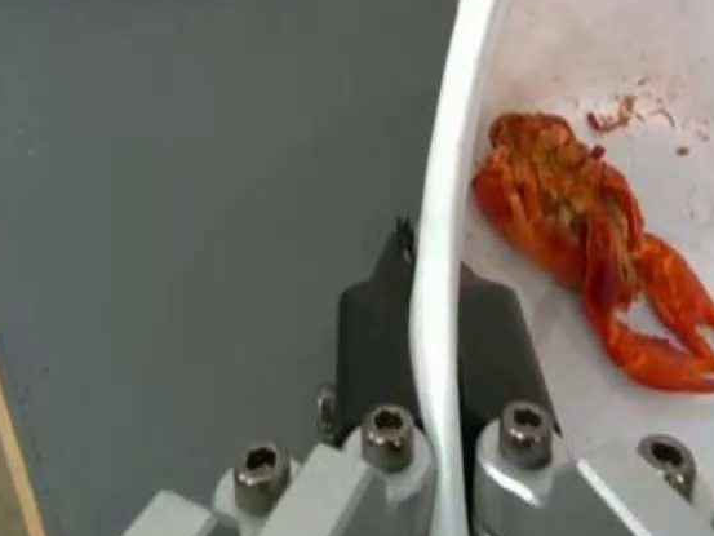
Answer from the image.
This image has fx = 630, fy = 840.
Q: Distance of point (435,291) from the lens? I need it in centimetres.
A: I'd estimate 10.5 centimetres.
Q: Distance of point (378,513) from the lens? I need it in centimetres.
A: I'd estimate 8.3 centimetres.
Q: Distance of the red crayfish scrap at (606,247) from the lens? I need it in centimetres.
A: I'd estimate 18.0 centimetres.
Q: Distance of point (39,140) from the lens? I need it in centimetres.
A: I'd estimate 21.6 centimetres.
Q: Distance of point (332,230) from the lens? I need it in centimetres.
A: I'd estimate 21.8 centimetres.
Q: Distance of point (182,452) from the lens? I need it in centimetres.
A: I'd estimate 19.0 centimetres.
